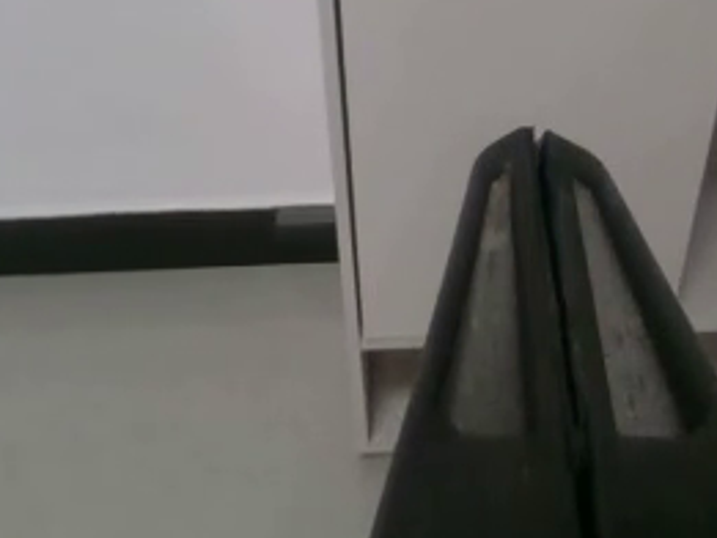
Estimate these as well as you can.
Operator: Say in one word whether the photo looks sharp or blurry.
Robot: Blurry
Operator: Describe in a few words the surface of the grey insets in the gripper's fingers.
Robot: Mottled, with dark specks
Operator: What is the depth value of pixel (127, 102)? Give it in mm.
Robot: 899 millimeters
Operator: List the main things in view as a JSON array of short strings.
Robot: ["gripper fingers", "white cabinet", "wall", "dark baseboard", "floor"]
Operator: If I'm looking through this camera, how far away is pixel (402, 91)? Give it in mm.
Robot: 559 millimeters
